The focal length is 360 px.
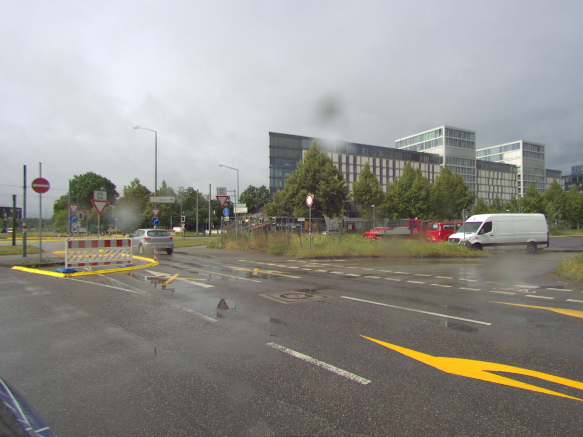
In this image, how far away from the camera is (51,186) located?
14.7m

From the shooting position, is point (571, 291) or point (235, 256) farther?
point (235, 256)

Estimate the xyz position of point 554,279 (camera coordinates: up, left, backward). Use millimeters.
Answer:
(-1767, -7792, -10558)

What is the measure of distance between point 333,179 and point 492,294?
106 ft

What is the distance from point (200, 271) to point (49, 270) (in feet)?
17.5

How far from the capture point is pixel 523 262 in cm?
2289

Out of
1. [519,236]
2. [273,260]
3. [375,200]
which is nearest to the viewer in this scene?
[273,260]

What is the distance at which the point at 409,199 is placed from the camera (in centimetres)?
6283

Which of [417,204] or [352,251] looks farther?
[417,204]

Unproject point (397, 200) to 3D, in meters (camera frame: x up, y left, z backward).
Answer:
(3.04, -18.49, -62.73)

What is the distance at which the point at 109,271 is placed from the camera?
1218 centimetres

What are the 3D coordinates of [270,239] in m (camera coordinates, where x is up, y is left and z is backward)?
(-1.18, 1.22, -21.04)

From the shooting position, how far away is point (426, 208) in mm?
60952

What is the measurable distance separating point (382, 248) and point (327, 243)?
9.81 ft

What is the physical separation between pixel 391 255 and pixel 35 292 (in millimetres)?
15041

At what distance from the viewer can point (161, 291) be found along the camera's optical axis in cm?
3119

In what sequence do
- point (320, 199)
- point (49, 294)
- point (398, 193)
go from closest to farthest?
1. point (49, 294)
2. point (320, 199)
3. point (398, 193)

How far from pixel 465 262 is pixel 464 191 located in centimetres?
5385

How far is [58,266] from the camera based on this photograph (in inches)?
547

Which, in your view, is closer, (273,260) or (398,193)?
(273,260)

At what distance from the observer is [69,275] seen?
11262mm

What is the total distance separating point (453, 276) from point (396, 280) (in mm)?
2137

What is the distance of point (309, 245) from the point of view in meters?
19.9
